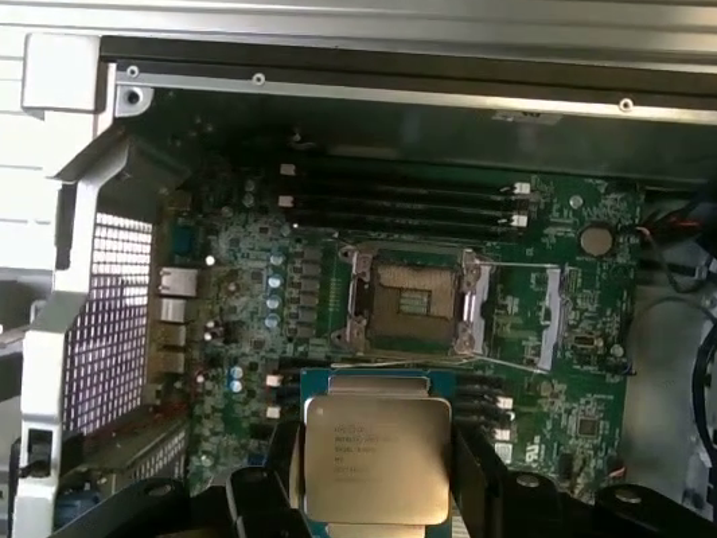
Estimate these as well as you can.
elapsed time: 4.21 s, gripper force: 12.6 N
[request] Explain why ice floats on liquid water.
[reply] Ice floats because it is less dense than liquid water.
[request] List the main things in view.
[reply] Processor, gripper, green circuit board, empty socket, memory slots, coin battery, cables, metal case
[request] Tell me how far it is between point (631, 275) and the cpu located at (377, 464). Report lengths in mm.
[reply] 282 millimetres
[request] Estimate the true distance between point (113, 187) and point (400, 162). Report lengths in mm.
[reply] 185 millimetres
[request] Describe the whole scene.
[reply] A black gripper holds a square metal-topped processor over the inside of an open computer case. Below it is a green circuit board with an open, empty processor socket and long black memory slots on both sides. A metal frame with a perforated panel is on the left, and dark cables run along the right.
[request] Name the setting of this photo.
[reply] Inside an open computer case
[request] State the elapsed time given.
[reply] The elapsed time is 4.21 s.
